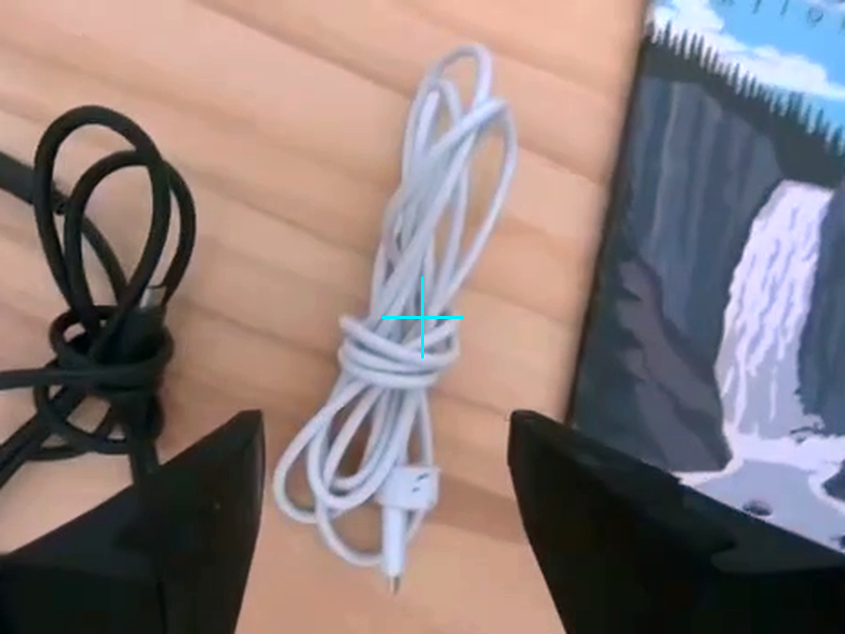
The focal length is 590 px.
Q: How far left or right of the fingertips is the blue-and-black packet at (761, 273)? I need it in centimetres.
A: I'd say 15.3 centimetres to the right.
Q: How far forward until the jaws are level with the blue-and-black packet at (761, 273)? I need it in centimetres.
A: It's 12.4 centimetres.
